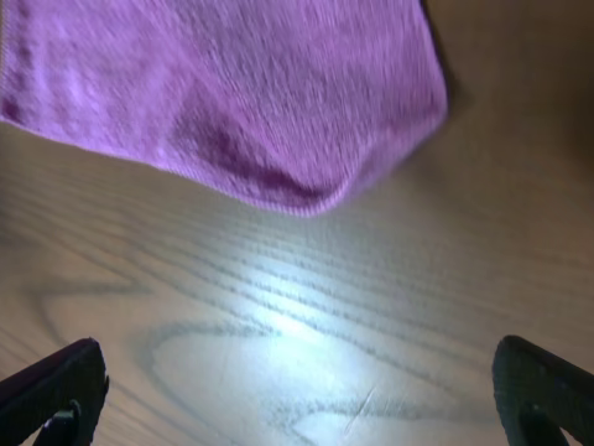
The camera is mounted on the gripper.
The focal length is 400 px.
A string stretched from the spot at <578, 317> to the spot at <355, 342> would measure 9.1 centimetres.
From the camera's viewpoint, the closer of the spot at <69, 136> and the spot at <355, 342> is the spot at <355, 342>.
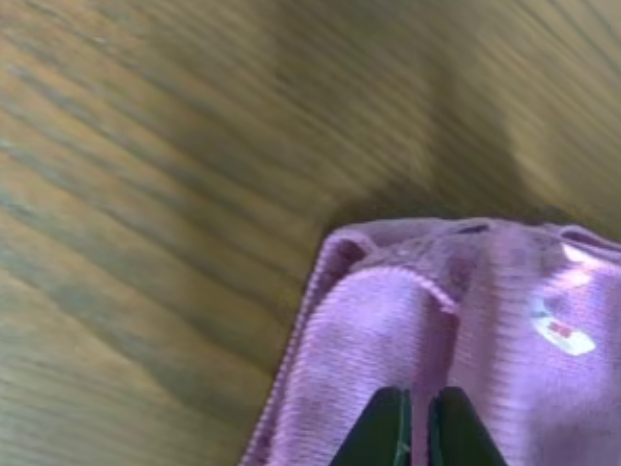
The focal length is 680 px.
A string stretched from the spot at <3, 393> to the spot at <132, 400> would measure 3.4 centimetres.
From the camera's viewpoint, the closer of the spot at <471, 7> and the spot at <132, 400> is the spot at <132, 400>.
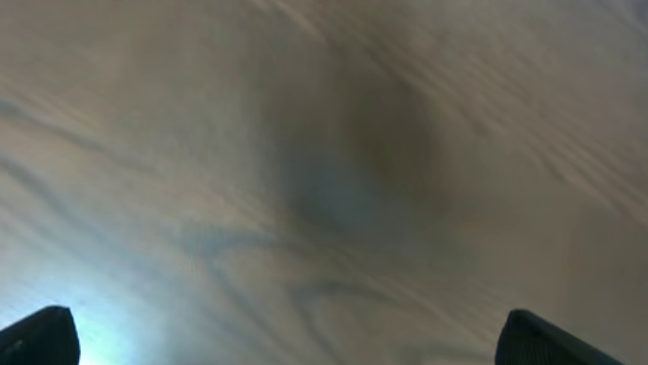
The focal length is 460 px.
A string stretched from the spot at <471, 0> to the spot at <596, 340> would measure 35.1 centimetres.
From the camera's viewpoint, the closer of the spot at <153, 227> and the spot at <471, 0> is the spot at <153, 227>.
